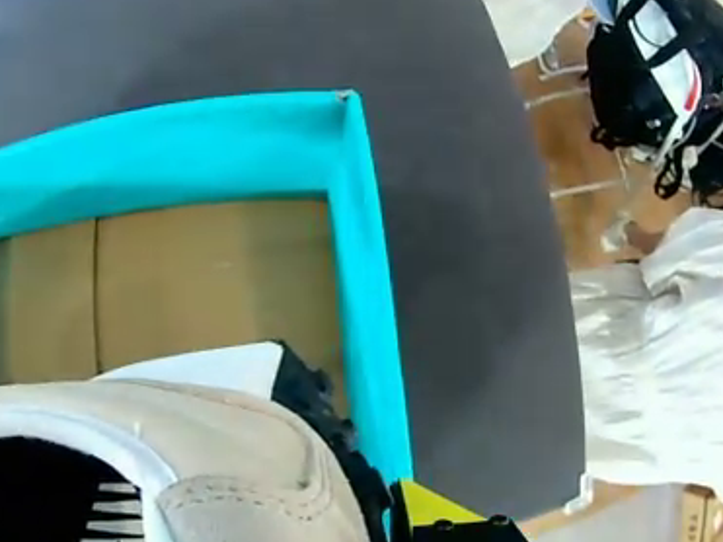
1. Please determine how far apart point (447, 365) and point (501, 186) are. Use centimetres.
19.1 centimeters.
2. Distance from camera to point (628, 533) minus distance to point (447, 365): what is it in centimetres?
75.8 centimeters.
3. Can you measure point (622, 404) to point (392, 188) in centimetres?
47.8 centimeters.
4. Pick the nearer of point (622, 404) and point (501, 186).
Point (501, 186).
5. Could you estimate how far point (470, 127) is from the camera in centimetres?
41.1 centimeters.
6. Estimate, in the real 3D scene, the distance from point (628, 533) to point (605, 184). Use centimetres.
133.2 centimeters.
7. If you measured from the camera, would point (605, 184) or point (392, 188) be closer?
Point (392, 188).
